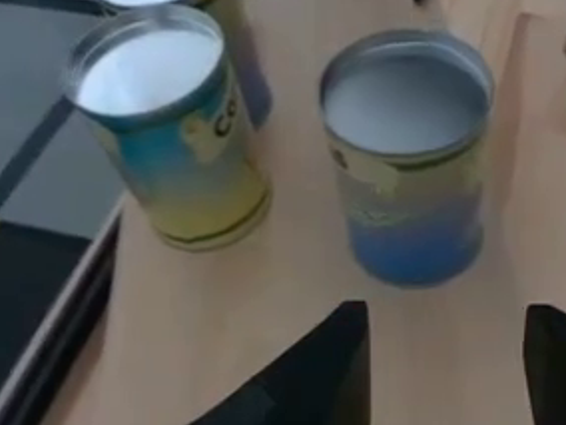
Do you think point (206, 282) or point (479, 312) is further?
point (206, 282)

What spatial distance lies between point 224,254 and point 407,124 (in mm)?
136

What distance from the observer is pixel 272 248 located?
333 millimetres

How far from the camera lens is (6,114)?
205.7cm

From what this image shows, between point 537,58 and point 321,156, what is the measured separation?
12.89 inches

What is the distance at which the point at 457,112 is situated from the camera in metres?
0.231

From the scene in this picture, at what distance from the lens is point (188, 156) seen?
0.948 feet

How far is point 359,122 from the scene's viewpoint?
0.244m

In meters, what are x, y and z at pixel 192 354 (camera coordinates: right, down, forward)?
(-0.040, 0.065, 0.308)

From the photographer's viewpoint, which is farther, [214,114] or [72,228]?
[72,228]

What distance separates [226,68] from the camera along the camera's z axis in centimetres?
28.3

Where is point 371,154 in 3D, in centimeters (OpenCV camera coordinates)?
(3.4, -2.2, 24.1)

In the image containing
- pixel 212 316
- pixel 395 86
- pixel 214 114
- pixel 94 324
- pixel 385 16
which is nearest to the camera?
pixel 395 86

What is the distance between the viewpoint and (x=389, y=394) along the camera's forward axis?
27.4cm

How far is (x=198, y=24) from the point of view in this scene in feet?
0.956

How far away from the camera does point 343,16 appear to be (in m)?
0.432

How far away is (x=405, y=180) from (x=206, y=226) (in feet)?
0.393

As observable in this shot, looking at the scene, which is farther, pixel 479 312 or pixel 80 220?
pixel 80 220

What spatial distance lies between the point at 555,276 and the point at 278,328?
0.245m

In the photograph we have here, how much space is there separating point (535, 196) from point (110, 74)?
0.343 m

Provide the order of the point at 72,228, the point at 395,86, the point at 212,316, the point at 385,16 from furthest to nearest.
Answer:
the point at 72,228 → the point at 385,16 → the point at 212,316 → the point at 395,86

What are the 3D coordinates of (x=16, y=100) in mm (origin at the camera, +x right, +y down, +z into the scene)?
(-772, -330, 2088)

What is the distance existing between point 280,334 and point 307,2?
246 mm
